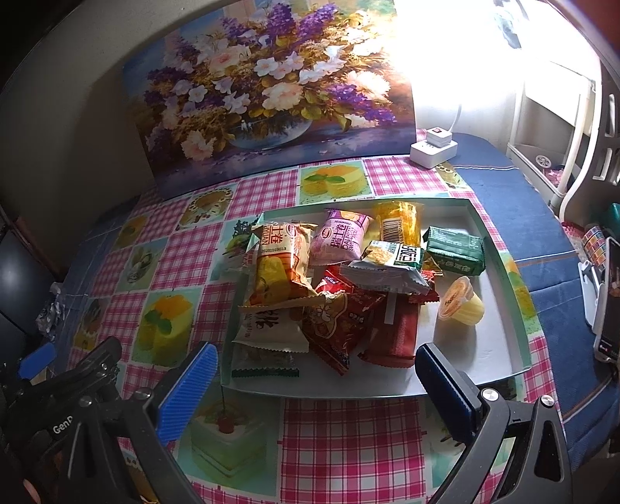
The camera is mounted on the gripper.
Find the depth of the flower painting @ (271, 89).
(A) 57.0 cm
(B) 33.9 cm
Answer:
(B)
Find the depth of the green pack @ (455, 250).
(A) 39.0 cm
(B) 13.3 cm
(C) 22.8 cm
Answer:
(C)
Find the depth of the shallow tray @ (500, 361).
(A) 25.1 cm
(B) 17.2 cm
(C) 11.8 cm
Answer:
(B)
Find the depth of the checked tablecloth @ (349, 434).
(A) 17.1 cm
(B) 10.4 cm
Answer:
(A)
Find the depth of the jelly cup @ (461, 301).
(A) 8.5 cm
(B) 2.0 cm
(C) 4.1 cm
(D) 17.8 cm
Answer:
(D)
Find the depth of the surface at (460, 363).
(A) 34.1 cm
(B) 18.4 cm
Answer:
(B)
